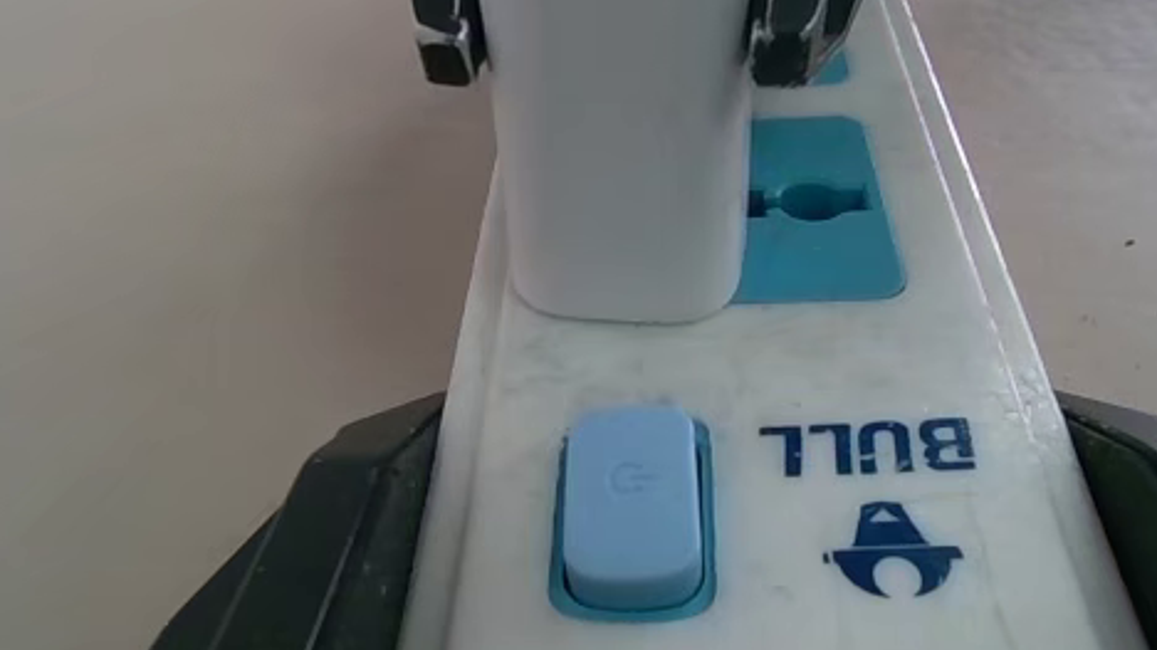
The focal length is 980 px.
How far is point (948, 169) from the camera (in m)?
0.12
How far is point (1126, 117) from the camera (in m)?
0.17
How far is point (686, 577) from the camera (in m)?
0.07
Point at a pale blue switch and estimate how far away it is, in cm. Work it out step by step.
Location: (634, 502)
Edges: (564, 509), (700, 509)
Size in pixels = 700 - 564 = 136 px
True size ≈ 1.1 cm
Depth = focal length * true size / size in pixels = 980 * 1.1 / 136 = 7.9 cm
